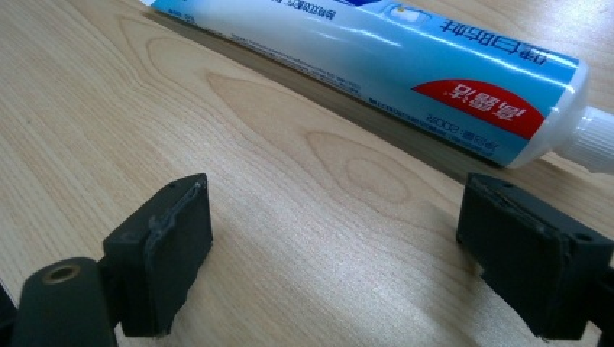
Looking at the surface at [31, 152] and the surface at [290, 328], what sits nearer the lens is the surface at [290, 328].
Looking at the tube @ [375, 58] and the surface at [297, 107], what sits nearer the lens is the tube @ [375, 58].
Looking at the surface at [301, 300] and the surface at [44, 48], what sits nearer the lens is the surface at [301, 300].
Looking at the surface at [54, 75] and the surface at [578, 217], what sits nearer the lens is the surface at [578, 217].
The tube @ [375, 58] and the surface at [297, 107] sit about 4cm from each other.
